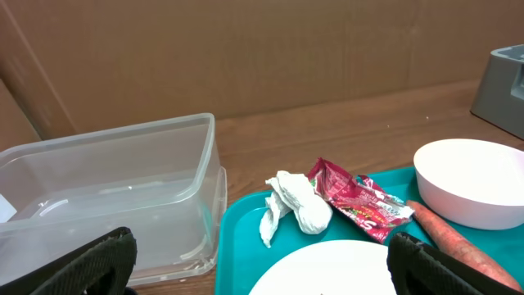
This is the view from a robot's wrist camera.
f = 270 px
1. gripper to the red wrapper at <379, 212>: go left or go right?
Right
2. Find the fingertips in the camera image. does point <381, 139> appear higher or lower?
Higher
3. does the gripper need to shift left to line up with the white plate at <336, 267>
No
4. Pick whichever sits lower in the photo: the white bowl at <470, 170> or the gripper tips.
The gripper tips
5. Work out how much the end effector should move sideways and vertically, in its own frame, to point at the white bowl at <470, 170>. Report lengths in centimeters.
Right by 25.1 cm, down by 9.3 cm
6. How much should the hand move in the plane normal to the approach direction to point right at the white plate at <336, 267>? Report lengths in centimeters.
Right by 6.9 cm, down by 13.6 cm
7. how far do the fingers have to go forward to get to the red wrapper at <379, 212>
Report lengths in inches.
Approx. 5.8 in
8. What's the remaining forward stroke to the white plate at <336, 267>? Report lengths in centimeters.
Approx. 10.2 cm
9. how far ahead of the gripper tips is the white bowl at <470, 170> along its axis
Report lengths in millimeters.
Approx. 204 mm
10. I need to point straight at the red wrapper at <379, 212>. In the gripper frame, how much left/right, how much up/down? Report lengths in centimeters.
Right by 12.2 cm, down by 10.9 cm
